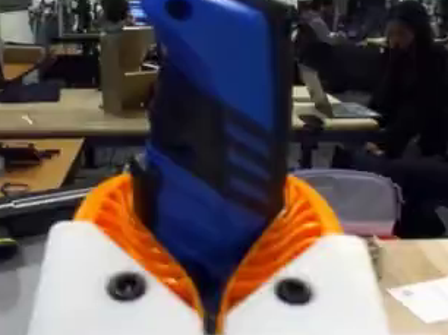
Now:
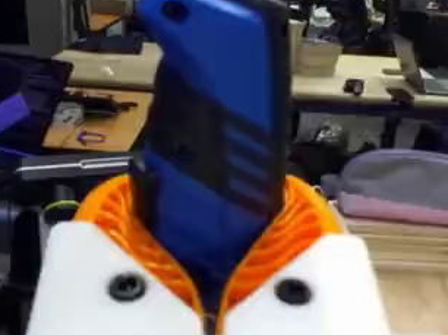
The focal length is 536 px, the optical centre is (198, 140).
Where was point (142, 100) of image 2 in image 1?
[66, 146]
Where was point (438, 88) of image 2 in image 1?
[345, 111]
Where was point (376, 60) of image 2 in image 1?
hidden
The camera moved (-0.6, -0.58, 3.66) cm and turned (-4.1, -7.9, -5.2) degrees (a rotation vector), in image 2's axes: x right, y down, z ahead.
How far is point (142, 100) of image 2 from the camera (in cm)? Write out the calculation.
Same point in image 1: (66, 146)
Lens distortion: small
Without the rotation = (66, 146) rotated by (4.1, 7.9, 5.2) degrees = (144, 99)
Shift in x = 144 - 142 = 2 px, too small to triangulate
Depth ~ 172.2 cm
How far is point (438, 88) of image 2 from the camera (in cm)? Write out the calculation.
Same point in image 1: (345, 111)
Lens distortion: small
Without the rotation = (345, 111) rotated by (4.1, 7.9, 5.2) degrees = (433, 88)
Shift in x = 433 - 438 = -5 px, too small to triangulate
Depth ~ 213.3 cm
